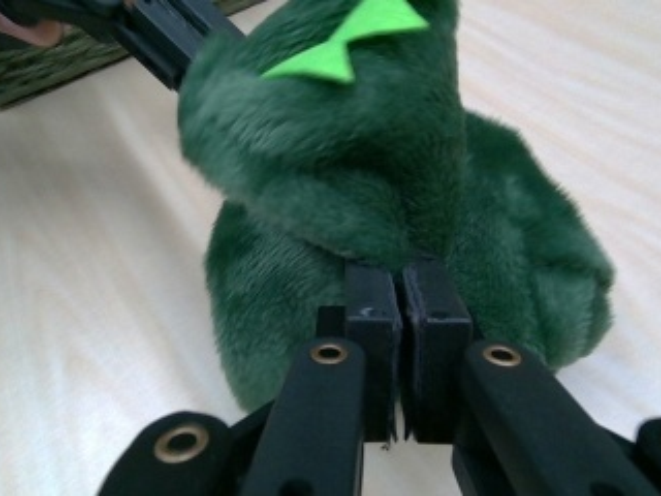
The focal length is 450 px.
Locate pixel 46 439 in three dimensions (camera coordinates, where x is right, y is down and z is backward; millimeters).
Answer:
(-107, 72, -172)

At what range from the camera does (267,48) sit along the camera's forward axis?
0.09 metres

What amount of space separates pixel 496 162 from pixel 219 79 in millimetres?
71

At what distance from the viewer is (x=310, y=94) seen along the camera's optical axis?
8.6 cm

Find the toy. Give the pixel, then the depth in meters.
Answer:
(372, 176), 0.090 meters

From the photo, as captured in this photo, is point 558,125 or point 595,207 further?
point 558,125

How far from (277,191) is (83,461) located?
0.14 meters

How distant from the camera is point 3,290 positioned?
215 millimetres

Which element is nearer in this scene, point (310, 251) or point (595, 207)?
point (310, 251)

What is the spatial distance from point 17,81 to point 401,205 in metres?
0.31

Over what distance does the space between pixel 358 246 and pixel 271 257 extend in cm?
2.0

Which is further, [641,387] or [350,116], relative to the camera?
[641,387]

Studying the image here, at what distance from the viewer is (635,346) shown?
16.7 cm

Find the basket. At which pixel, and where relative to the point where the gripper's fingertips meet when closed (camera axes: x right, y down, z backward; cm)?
[21, 63], offset (-20.7, -12.3, -17.5)

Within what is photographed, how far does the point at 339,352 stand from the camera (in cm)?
6.9

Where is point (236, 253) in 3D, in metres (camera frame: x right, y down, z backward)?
(-0.022, 0.001, -0.105)

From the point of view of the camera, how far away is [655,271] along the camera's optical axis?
183mm

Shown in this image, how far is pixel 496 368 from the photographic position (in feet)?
0.21

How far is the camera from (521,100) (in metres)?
0.25
